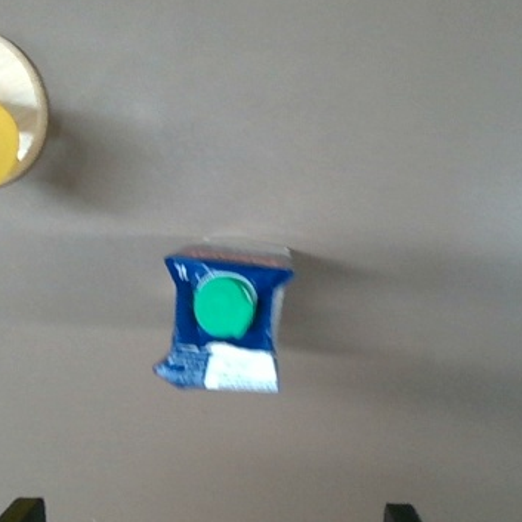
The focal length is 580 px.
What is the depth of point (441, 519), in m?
0.536
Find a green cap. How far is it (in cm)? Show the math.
Pixel: (225, 297)
Edges: (225, 275), (225, 337)
Size in pixels = 337 - 275 = 62 px
Actual size ≈ 3.2 cm
Distance = focal length · actual size / size in pixels = 580 · 3.2 / 62 = 29.9 cm
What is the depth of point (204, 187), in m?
0.489
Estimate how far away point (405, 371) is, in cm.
51.2
